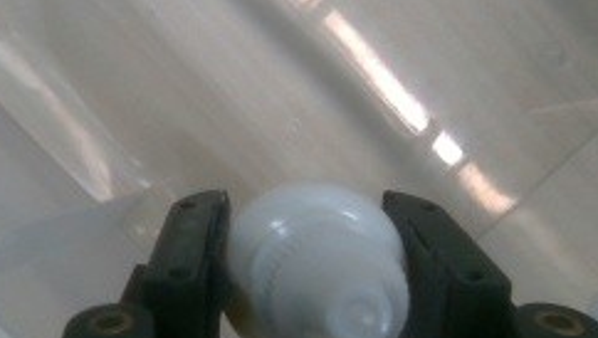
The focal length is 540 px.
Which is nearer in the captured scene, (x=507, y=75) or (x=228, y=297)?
(x=228, y=297)

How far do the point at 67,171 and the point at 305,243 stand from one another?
13.1 centimetres

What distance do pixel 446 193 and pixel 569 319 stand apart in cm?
11.7

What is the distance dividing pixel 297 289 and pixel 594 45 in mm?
157

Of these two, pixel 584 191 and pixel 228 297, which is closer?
pixel 228 297

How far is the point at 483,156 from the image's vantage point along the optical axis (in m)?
0.188

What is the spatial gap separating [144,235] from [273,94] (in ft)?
0.219

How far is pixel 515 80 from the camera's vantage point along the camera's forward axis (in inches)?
7.36

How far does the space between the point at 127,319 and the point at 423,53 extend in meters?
0.145

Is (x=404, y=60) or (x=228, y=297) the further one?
(x=404, y=60)

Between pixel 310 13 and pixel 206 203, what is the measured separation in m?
0.098

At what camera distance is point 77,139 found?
0.599 ft

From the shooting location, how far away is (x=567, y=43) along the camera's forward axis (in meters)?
0.187

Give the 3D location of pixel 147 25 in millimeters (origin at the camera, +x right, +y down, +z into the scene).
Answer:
(-52, -49, 181)

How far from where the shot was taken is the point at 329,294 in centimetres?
7.5

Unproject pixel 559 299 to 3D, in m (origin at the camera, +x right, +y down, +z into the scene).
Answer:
(0.090, 0.046, 0.192)

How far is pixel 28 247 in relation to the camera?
18.4 cm

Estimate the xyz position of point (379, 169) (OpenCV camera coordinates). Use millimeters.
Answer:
(27, 0, 187)

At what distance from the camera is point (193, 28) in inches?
7.16

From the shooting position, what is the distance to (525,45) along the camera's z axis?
0.611ft

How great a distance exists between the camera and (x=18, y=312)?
0.608 feet
